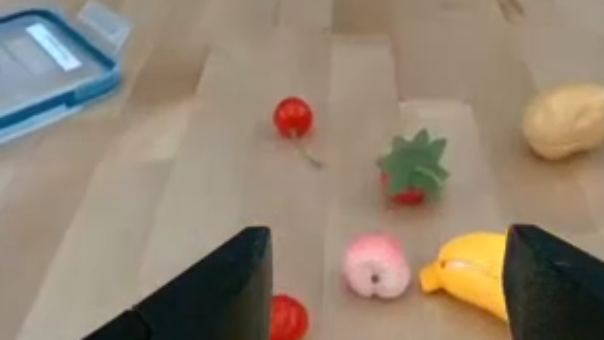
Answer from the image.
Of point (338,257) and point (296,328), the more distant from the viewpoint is point (338,257).
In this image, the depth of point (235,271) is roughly 88 millimeters.
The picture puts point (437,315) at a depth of 310 millimeters.
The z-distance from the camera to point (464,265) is 303 millimeters.
